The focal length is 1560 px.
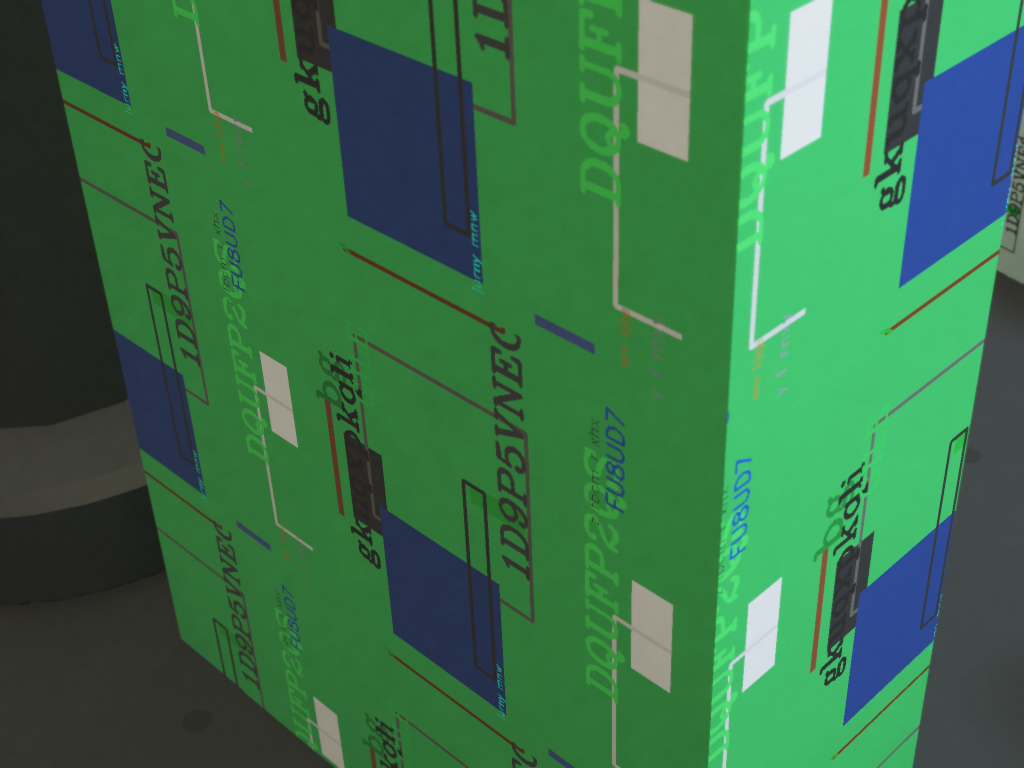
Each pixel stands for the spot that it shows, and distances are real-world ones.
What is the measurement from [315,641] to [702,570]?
0.126 meters

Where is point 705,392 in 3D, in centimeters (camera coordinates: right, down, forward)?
(2.4, 0.1, 19.8)

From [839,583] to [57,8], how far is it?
16.8 centimetres

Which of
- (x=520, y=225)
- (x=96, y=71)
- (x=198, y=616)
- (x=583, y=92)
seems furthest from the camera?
(x=198, y=616)

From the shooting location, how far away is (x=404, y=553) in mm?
274

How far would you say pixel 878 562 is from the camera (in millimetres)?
251

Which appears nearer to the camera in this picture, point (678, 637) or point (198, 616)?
point (678, 637)

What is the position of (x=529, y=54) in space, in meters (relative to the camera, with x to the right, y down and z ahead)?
(0.002, -0.041, 0.194)

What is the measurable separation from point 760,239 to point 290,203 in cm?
9.2

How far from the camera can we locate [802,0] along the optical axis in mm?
172

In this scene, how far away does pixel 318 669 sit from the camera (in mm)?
323

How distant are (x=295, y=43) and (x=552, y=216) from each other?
0.053 metres

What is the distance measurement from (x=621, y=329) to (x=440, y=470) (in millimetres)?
59

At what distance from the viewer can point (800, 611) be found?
0.237 meters

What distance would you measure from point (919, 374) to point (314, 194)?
96 millimetres

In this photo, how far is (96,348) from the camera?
1.260 ft

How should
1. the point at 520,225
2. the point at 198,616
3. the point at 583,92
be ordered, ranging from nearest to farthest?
the point at 583,92 → the point at 520,225 → the point at 198,616

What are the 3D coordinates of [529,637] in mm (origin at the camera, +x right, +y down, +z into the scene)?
(3, 41, 256)

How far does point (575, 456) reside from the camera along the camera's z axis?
0.224m

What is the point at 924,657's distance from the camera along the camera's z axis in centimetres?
28.4

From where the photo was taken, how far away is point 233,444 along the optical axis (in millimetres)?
305

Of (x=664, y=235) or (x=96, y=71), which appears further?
(x=96, y=71)

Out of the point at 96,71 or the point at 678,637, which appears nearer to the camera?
the point at 678,637
